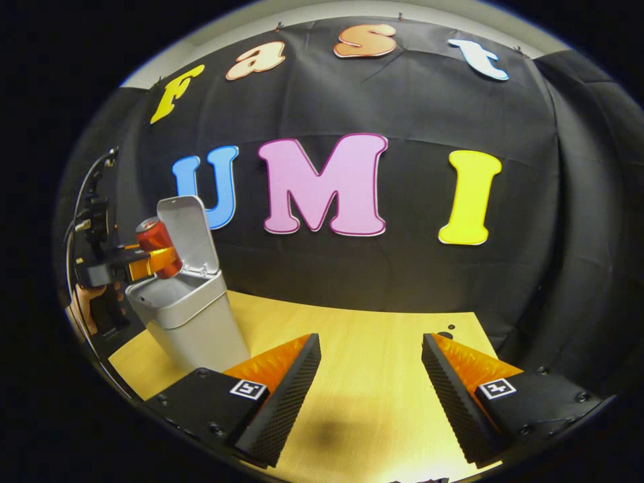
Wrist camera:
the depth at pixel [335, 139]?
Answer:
The estimated depth of pixel [335, 139] from the camera is 48.7 centimetres.
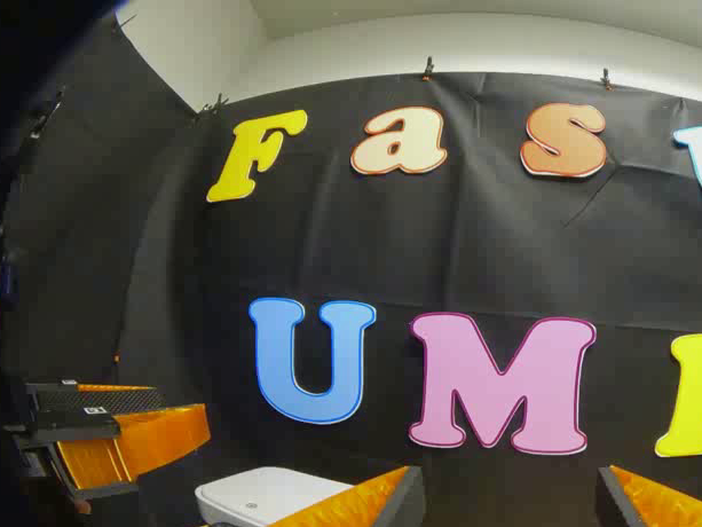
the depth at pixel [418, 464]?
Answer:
The estimated depth of pixel [418, 464] from the camera is 61.4 centimetres.
